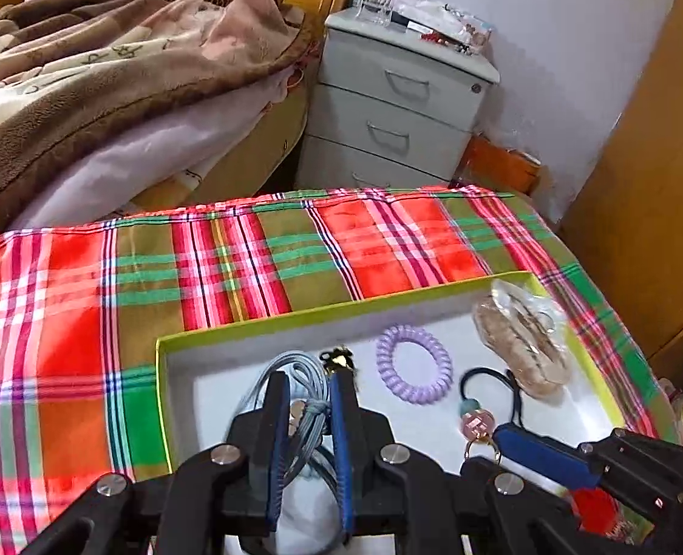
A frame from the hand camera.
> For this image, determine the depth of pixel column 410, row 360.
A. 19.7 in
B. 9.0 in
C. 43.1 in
B.
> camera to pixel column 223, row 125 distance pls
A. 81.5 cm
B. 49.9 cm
B.
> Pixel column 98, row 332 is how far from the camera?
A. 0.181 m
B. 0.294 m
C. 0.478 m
A.
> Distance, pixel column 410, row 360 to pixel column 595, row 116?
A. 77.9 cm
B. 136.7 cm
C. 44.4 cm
B.
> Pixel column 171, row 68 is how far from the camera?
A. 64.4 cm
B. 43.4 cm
B.
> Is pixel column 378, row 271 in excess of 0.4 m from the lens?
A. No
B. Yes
A.
